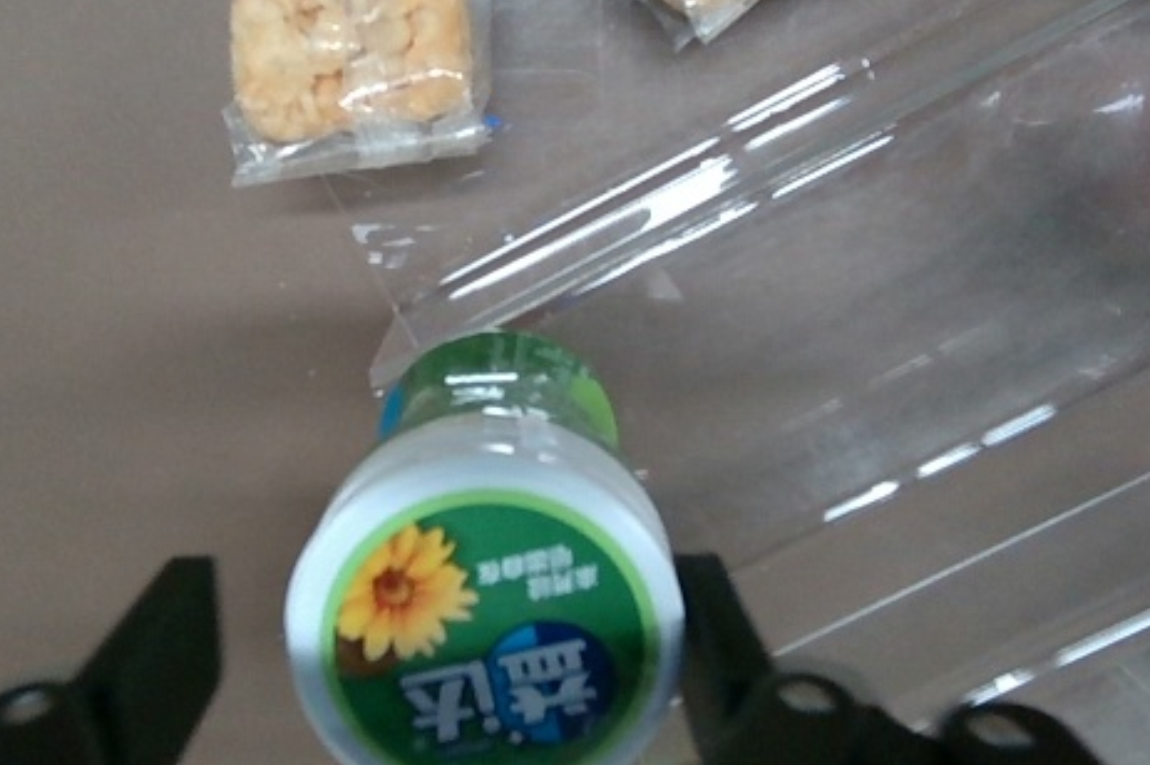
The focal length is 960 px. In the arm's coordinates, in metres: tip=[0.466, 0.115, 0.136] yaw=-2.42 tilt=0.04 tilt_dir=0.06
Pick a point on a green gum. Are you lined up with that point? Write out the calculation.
Green gum: pixel (485, 612)
Spot straight below the gripper: (452, 578)
Error right in the picture: about 0.007 m
Error up in the picture: about 0.005 m, after correcting for the viewing angle (in raw pixels, the point is below the landing spot)
Picture right, in the arm's axes = (cos(yaw), sin(yaw)) = (cos(-2.42), sin(-2.42)) = (-0.751, -0.661)
Picture up, in the arm's axes = (-sin(yaw), cos(yaw)) = (0.661, -0.751)
Move = error right * picture right + error up * picture up = 0.007 * (-0.751, -0.661) + 0.005 * (0.661, -0.751) = (-0.002, -0.008) m
Goal = tip + move = (0.466, 0.115) + (-0.002, -0.008) = (0.464, 0.107) m
Length of the move = sqrt((-0.002)^2 + (-0.008)^2) = 0.008 m
Lined up (within 0.02 m)? 0.008 < 0.02, so yes
